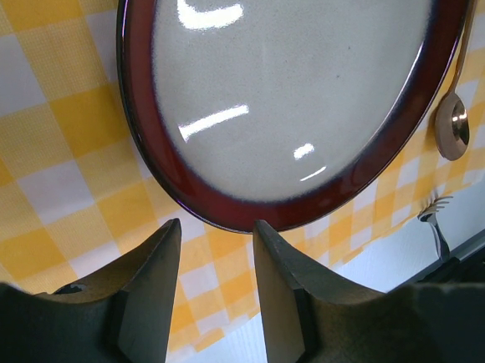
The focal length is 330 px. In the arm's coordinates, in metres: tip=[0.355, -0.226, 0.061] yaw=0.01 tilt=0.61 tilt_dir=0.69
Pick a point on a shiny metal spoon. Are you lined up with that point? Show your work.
Shiny metal spoon: pixel (452, 128)
Spot straight below the gripper: (196, 204)
Gap right in the image ≈ 0.226 m
Gap up in the image ≈ 0.001 m
Image right, in the arm's axes = (cos(yaw), sin(yaw)) = (cos(0.01), sin(0.01)) = (1.000, 0.010)
Image up, in the arm's axes = (-sin(yaw), cos(yaw)) = (-0.010, 1.000)
Move = gap right · image right + gap up · image up = 0.226 · (1.000, 0.010) + 0.001 · (-0.010, 1.000) = (0.226, 0.003) m
Goal = tip + move = (0.355, -0.226) + (0.226, 0.003) = (0.581, -0.223) m
Distance to move = √(0.226² + 0.003²) = 0.226 m
Lined up (within 0.02 m)? 0.226 ≥ 0.02, so no
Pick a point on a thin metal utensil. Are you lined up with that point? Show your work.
Thin metal utensil: pixel (428, 216)
Spot straight below the gripper: (196, 204)
Gap right in the image ≈ 0.267 m
Gap up in the image ≈ -0.106 m
Image right, in the arm's axes = (cos(yaw), sin(yaw)) = (cos(0.01), sin(0.01)) = (1.000, 0.010)
Image up, in the arm's axes = (-sin(yaw), cos(yaw)) = (-0.010, 1.000)
Move = gap right · image right + gap up · image up = 0.267 · (1.000, 0.010) + (-0.106) · (-0.010, 1.000) = (0.268, -0.103) m
Goal = tip + move = (0.355, -0.226) + (0.268, -0.103) = (0.623, -0.329) m
Distance to move = √(0.268² + (-0.103)²) = 0.287 m
Lined up (within 0.02 m)? 0.287 ≥ 0.02, so no
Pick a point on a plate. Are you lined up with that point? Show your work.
Plate: pixel (272, 96)
Spot straight below the gripper: (196, 204)
Gap right in the image ≈ 0.048 m
Gap up in the image ≈ 0.047 m
Image right, in the arm's axes = (cos(yaw), sin(yaw)) = (cos(0.01), sin(0.01)) = (1.000, 0.010)
Image up, in the arm's axes = (-sin(yaw), cos(yaw)) = (-0.010, 1.000)
Move = gap right · image right + gap up · image up = 0.048 · (1.000, 0.010) + 0.047 · (-0.010, 1.000) = (0.048, 0.047) m
Goal = tip + move = (0.355, -0.226) + (0.048, 0.047) = (0.403, -0.179) m
Distance to move = √(0.048² + 0.047²) = 0.067 m
Lined up (within 0.02 m)? 0.067 ≥ 0.02, so no
